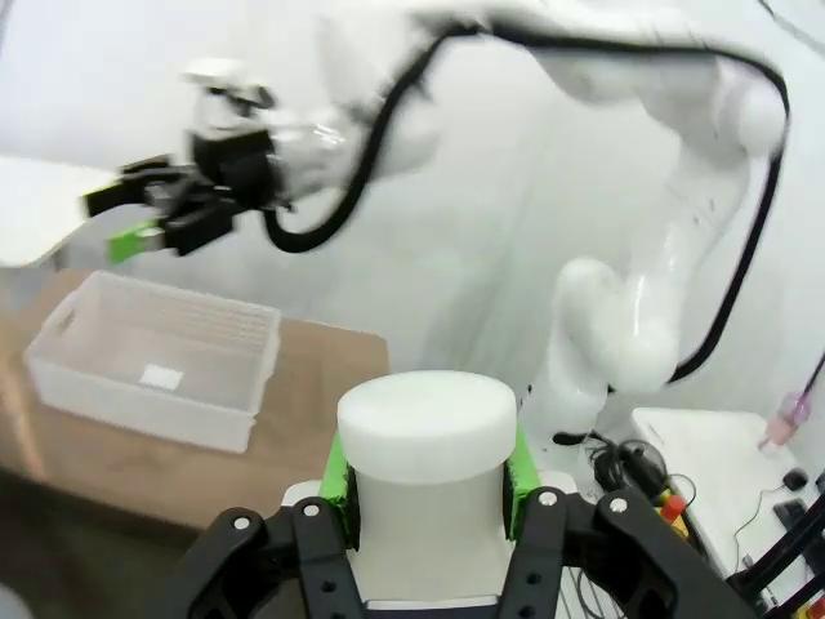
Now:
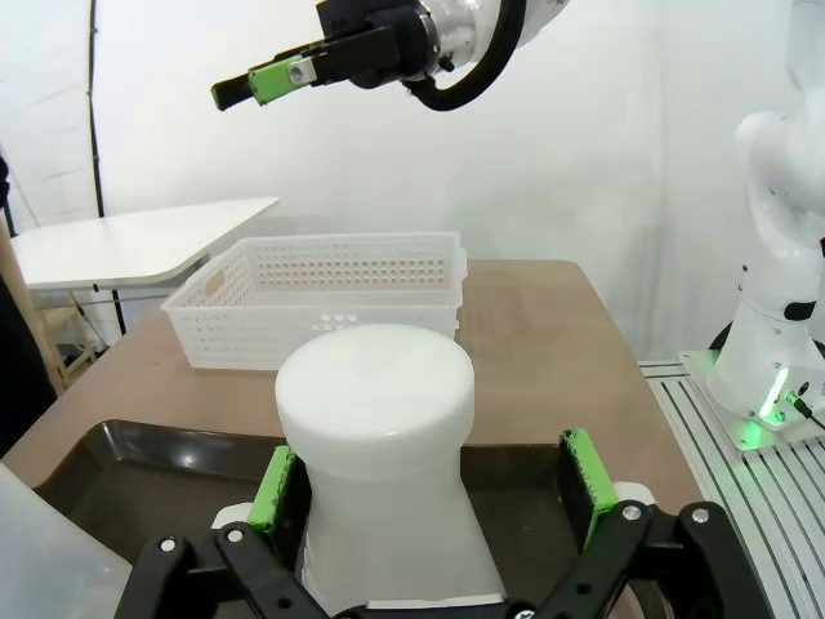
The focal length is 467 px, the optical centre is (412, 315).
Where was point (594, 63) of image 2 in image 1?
[478, 122]
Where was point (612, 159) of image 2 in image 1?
[466, 213]
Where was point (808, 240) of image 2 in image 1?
[593, 385]
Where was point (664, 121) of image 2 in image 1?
[527, 191]
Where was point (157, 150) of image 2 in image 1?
[46, 94]
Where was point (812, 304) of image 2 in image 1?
[582, 436]
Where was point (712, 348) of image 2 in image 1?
hidden
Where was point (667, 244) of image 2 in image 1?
[497, 300]
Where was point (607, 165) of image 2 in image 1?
[460, 218]
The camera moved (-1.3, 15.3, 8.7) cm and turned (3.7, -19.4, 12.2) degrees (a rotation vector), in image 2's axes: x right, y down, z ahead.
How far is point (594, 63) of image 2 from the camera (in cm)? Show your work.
Match in image 1: (478, 122)
Lens distortion: too large to triangulate
Estimated depth ~ 115.1 cm
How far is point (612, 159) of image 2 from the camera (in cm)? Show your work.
Match in image 1: (466, 213)
Lens distortion: too large to triangulate
Estimated depth ~ 126.1 cm
